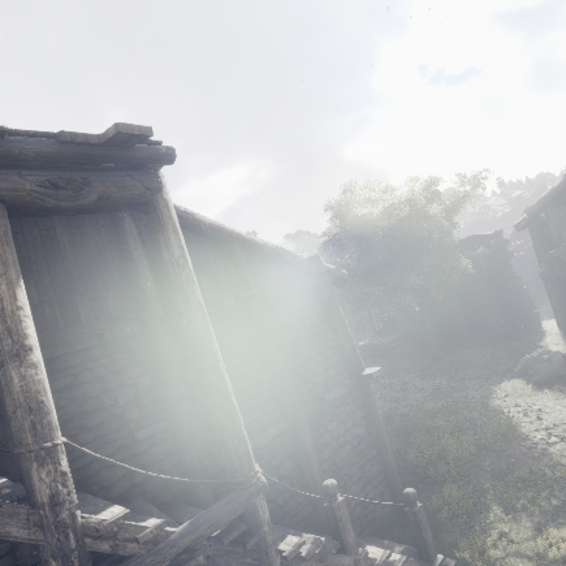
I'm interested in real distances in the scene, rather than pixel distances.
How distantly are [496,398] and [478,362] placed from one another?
16.9 feet

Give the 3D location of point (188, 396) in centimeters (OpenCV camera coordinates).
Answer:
(-178, 215, 870)

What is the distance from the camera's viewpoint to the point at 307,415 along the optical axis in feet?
33.4

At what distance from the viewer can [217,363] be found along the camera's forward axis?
22.3 ft

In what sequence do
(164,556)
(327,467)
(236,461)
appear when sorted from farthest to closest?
(327,467) → (236,461) → (164,556)

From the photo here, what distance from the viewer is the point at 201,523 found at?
6.15 meters

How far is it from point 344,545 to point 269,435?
266cm

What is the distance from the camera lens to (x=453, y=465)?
11930 millimetres

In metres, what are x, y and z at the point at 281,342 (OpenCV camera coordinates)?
(0.03, 1.40, 10.38)

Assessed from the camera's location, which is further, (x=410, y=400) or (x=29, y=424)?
(x=410, y=400)

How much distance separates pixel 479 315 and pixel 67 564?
29626 mm

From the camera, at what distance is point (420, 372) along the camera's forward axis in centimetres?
2218

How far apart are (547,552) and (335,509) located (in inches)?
185

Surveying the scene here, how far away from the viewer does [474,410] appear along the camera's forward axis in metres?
15.1

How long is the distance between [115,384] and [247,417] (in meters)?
2.81

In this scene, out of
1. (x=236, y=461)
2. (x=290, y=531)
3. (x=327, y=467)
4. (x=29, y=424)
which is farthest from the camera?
(x=327, y=467)

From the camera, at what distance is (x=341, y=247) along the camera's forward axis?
2212 cm

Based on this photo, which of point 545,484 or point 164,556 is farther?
point 545,484

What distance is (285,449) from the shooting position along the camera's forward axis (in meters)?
9.71

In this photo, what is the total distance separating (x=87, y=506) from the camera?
6383mm

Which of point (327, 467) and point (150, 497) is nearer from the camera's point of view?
point (150, 497)

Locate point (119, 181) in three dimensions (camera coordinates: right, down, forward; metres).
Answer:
(-2.43, -1.56, 6.49)

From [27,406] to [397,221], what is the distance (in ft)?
57.5
